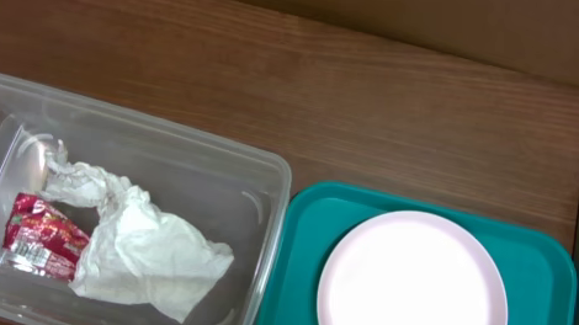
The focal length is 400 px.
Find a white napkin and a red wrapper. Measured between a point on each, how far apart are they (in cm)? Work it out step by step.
White napkin: at (150, 262), depth ≈ 37.6 cm
Red wrapper: at (44, 244), depth ≈ 38.0 cm
Difference across the image ≈ 10.5 cm
Depth difference = 38.0 - 37.6 = 0.4 cm
Distance = √(difference across the image² + depth difference²) = √(10.5² + 0.4²) = 10.5 cm
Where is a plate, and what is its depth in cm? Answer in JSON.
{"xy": [410, 294], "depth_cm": 40.7}
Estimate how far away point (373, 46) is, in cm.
46.0
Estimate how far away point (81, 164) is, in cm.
39.6
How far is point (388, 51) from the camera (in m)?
0.46
